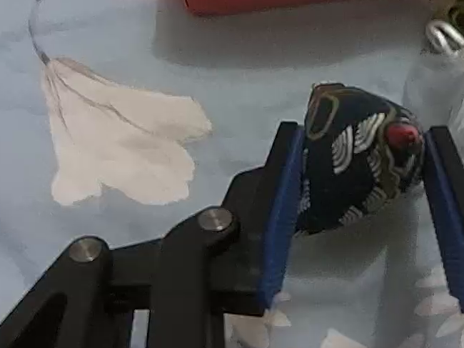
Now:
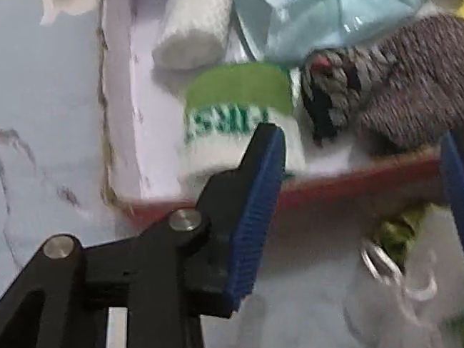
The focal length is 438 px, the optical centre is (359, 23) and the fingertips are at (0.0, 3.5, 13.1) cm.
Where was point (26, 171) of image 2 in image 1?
out of view
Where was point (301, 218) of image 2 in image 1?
[363, 5]
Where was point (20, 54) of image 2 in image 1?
out of view
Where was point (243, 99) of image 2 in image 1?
out of view
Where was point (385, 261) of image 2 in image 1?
[453, 36]
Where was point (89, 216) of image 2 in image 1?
out of view
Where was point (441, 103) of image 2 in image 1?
out of view
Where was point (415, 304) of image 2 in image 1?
out of view
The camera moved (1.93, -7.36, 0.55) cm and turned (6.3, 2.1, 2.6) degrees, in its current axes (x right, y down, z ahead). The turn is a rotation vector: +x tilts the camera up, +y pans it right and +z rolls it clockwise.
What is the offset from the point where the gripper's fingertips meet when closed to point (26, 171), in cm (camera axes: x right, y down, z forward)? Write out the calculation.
Match in image 1: out of view, so can't triangulate
Depth ≈ 15.4 cm
Right of the camera ≈ -15.7 cm
Down from the camera ≈ 6.9 cm
Offset = (right, down, depth) - fingertips = (-15.7, 6.9, 15.4) - (0.0, 3.5, 13.1) = (-15.7, 3.4, 2.3) cm
Between the fingers? no
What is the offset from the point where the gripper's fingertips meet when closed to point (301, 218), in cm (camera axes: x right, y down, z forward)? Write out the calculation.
Match in image 1: (363, 5)
Lens distortion: too large to triangulate
Depth ≈ 18.0 cm
Right of the camera ≈ -2.5 cm
Down from the camera ≈ 8.6 cm
Offset = (right, down, depth) - fingertips = (-2.5, 8.6, 18.0) - (0.0, 3.5, 13.1) = (-2.5, 5.1, 4.9) cm
Between the fingers? no
